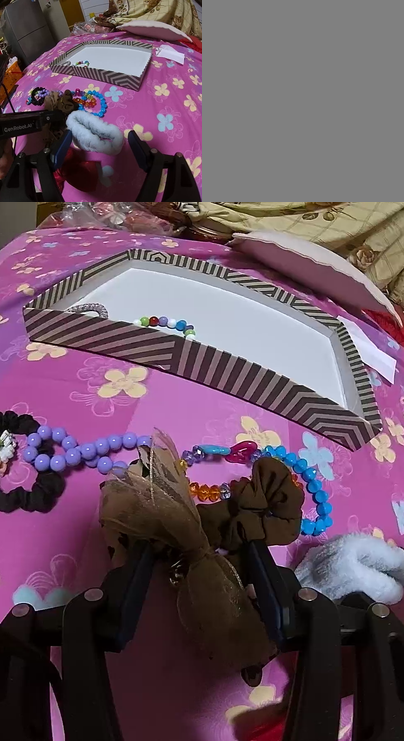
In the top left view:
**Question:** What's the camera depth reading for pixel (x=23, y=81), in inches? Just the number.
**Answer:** 14.6

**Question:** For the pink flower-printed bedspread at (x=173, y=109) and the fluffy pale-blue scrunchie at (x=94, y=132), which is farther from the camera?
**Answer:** pink flower-printed bedspread

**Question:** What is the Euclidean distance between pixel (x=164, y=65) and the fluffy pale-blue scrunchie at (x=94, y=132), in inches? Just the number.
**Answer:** 11.0

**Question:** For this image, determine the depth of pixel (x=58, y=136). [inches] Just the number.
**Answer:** 5.8

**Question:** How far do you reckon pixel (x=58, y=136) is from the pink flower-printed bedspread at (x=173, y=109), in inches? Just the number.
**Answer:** 8.7

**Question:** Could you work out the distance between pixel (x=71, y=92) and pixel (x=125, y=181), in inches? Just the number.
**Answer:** 8.0

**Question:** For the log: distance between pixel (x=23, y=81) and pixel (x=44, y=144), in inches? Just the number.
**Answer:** 16.4

